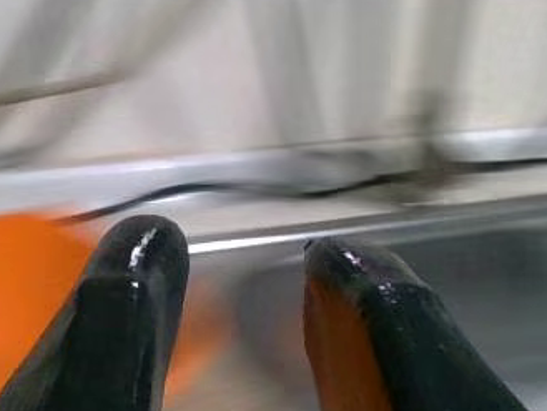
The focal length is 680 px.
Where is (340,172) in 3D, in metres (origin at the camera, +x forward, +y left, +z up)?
(0.547, -0.051, 0.026)

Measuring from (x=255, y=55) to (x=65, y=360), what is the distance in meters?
0.449

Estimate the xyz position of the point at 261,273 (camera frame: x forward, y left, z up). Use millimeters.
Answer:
(422, 8, -43)

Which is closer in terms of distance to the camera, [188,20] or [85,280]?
[85,280]

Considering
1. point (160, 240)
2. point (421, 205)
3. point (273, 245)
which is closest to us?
point (160, 240)

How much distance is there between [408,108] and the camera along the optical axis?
57.1 centimetres

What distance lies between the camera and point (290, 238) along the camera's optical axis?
0.457 meters

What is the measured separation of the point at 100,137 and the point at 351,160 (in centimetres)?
20.4

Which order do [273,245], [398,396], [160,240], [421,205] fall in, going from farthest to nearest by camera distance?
[421,205]
[273,245]
[160,240]
[398,396]

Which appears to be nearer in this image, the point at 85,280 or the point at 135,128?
the point at 85,280

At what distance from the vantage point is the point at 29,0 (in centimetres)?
40.7

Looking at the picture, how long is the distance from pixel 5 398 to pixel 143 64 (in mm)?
416

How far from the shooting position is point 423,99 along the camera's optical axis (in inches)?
22.66

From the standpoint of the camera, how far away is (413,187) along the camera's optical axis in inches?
20.94

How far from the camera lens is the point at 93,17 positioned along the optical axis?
0.430 meters

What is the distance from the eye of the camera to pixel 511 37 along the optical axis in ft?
1.945

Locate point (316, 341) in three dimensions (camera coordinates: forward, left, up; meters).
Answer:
(0.102, -0.006, -0.020)

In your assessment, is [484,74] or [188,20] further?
[484,74]

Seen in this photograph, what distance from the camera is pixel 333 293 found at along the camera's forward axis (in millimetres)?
90

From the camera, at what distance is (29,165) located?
0.448m

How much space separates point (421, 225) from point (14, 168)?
0.291 m

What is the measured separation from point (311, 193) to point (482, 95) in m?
0.188

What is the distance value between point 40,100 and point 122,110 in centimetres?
5.8
